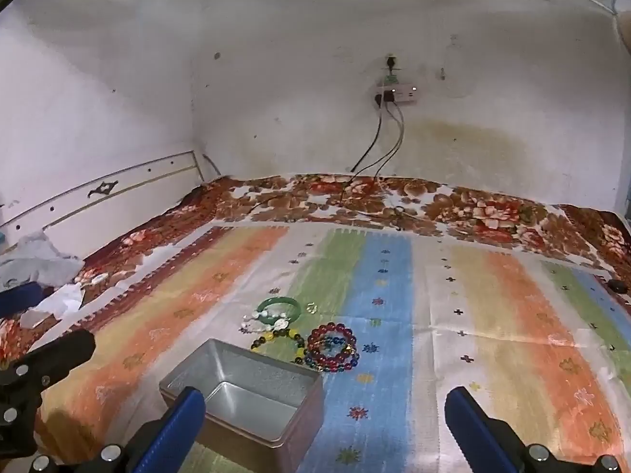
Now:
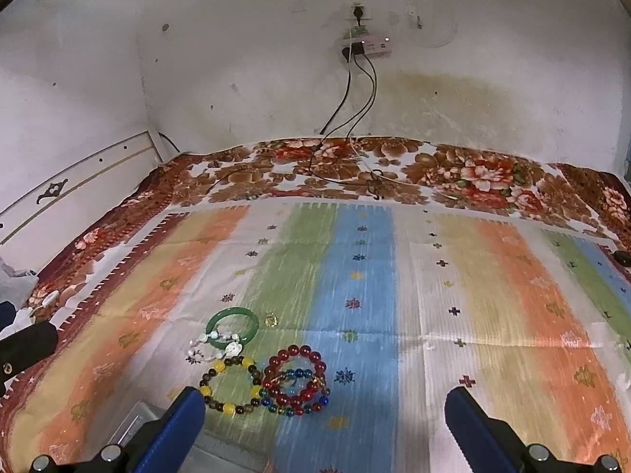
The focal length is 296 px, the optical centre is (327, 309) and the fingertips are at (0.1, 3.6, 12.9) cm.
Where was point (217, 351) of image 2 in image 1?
[267, 326]
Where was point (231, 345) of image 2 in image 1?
[279, 321]
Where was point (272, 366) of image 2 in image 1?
[313, 335]
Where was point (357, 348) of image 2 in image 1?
[381, 331]
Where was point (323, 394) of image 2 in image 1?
[353, 358]
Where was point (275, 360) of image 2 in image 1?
[317, 331]
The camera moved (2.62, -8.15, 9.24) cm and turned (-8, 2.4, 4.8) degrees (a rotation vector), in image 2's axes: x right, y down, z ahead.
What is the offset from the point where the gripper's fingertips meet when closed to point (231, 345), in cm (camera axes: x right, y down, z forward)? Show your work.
In image 1: (279, 321)
Lens distortion: small
Corrected for the turn = (279, 321) rotated by (8, -2.4, -4.8) degrees = (265, 284)
Parallax in y = 284 - 345 = -61 px
Pixels from centre = 284 - 309 = -25 px
Depth = (focal length * move down - pixels from centre * move ahead) / parallax = (296 * (-8.15) - (-25) * 9.24) / (-61) = (-2412.4 - (-231)) / (-61) = -2181.4 / (-61) = 35.8 cm
Right of the camera: about -12.1 cm
Down from the camera: about 4.5 cm
From the fingertips = (right, down, depth) - fingertips = (-12.1, 4.5, 35.8) - (0.1, 3.6, 12.9) = (-12.2, 0.9, 22.9) cm
Between the fingers? no
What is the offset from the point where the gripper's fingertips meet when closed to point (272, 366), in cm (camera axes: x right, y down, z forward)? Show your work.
In image 1: (313, 335)
Lens distortion: small
Corrected for the turn = (313, 335) rotated by (8, -2.4, -4.8) degrees = (301, 295)
Parallax in y = 295 - 366 = -71 px
Pixels from centre = 295 - 309 = -14 px
Depth = (focal length * move down - pixels from centre * move ahead) / parallax = (296 * (-8.15) - (-14) * 9.24) / (-71) = (-2412.4 - (-129.36)) / (-71) = -2283.04 / (-71) = 32.2 cm
Right of the camera: about -6.2 cm
Down from the camera: about 6.4 cm
From the fingertips = (right, down, depth) - fingertips = (-6.2, 6.4, 32.2) - (0.1, 3.6, 12.9) = (-6.3, 2.8, 19.3) cm
Between the fingers? no
